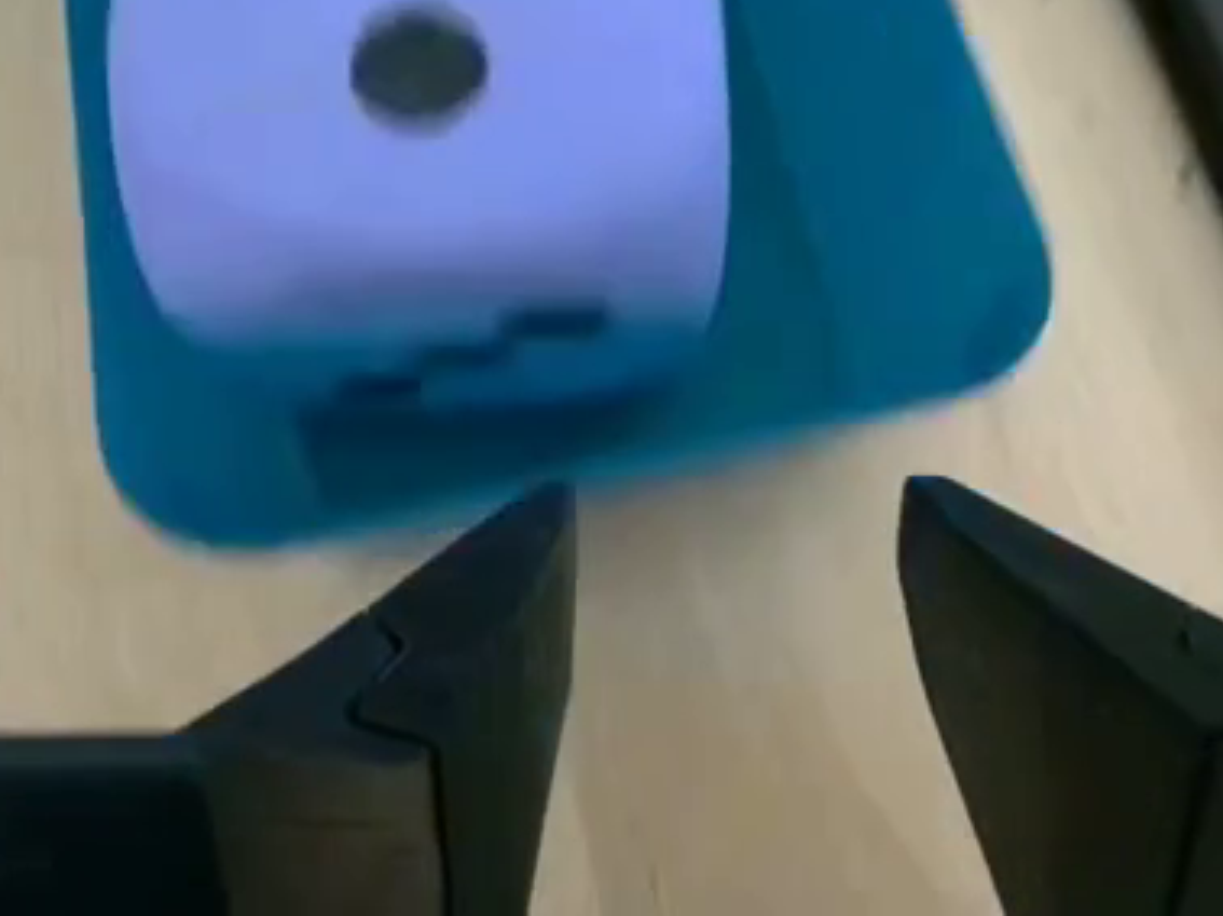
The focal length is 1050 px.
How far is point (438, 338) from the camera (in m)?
0.129
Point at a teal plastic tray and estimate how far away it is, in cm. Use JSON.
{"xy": [891, 279], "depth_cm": 18.2}
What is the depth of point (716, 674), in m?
0.183
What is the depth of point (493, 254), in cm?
12.1
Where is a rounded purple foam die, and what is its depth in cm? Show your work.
Position in the image: (422, 46)
Opposite edges: (110, 91), (722, 68)
Span in pixels = √((722 − 110)² + (91 − 68)²) = 612 px
Actual span ≈ 7.4 cm
Distance from the camera = focal length × actual span / span in pixels = 1050 × 7.4 / 612 = 12.7 cm
